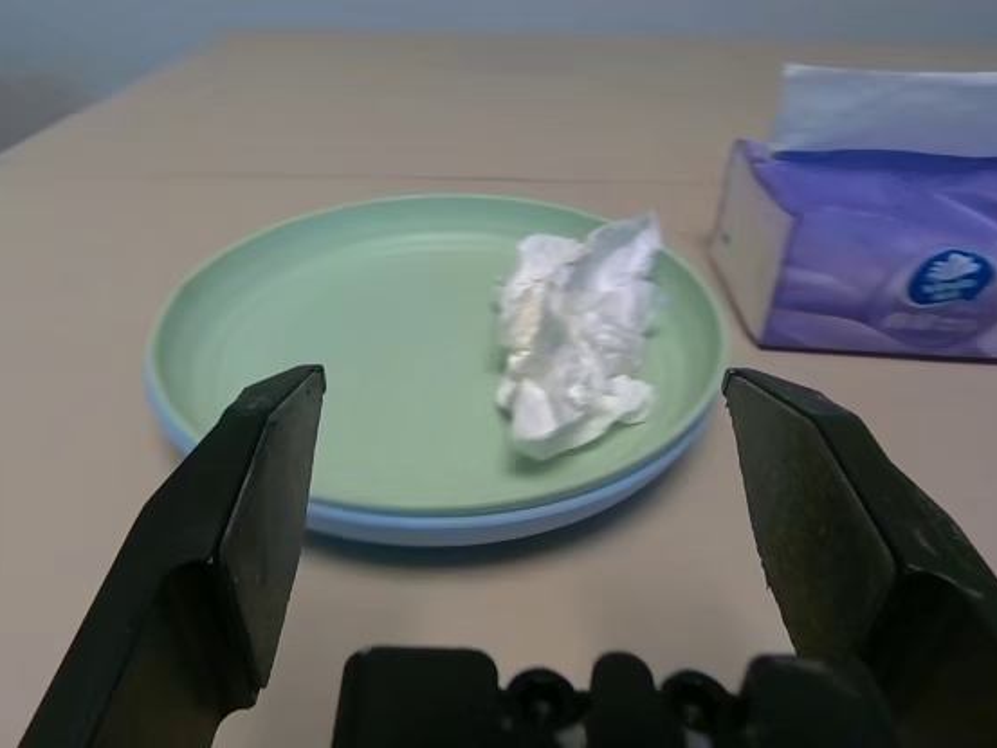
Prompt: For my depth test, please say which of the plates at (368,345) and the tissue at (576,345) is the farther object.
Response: The plates

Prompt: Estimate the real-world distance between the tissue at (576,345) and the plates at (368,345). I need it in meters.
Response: 0.089 meters

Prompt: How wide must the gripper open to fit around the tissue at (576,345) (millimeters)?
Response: 47 millimeters

